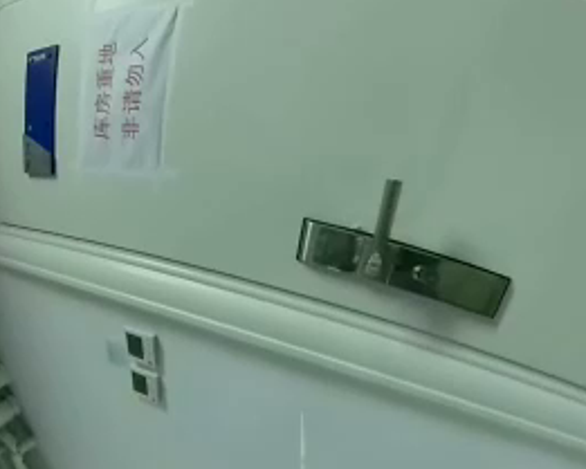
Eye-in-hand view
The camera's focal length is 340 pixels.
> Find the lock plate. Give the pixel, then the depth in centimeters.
(403, 265), 49.5 centimeters
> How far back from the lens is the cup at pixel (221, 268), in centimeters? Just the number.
No cup visible
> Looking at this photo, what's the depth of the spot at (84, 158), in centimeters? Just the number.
66.7
